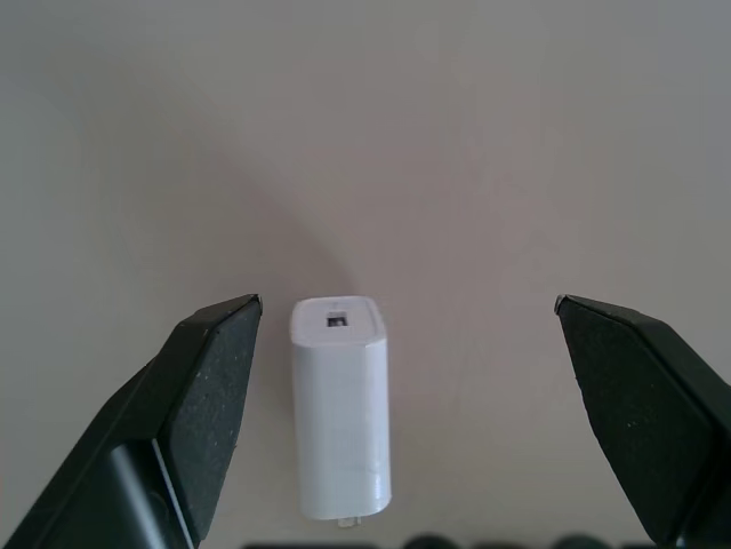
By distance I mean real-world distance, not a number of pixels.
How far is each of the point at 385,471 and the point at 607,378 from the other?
0.066m

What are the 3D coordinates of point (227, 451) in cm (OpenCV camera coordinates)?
(-2.4, 3.1, 7.9)

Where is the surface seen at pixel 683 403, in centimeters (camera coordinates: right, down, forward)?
(4.5, 1.8, 6.3)

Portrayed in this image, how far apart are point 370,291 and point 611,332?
0.083 metres

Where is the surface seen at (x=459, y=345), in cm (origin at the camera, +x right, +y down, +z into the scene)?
(3.1, 2.3, 15.1)

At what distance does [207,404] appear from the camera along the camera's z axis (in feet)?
0.228

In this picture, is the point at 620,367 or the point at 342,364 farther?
the point at 342,364

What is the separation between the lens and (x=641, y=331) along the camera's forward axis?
0.075 metres

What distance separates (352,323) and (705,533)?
0.278 ft

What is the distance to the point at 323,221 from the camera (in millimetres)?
149

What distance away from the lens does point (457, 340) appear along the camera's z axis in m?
0.151

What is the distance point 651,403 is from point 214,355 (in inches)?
2.75

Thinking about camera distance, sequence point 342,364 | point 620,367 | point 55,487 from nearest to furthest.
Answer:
point 55,487 < point 620,367 < point 342,364

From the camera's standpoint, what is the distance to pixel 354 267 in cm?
15.1

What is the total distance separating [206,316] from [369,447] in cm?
6.0

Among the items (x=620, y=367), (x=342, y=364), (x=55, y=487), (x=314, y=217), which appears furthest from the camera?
(x=314, y=217)

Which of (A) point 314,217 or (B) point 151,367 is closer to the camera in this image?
(B) point 151,367

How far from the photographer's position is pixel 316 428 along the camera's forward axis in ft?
0.378

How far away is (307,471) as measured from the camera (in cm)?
12.0

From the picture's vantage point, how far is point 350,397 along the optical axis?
0.372 ft

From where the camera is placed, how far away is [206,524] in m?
0.069
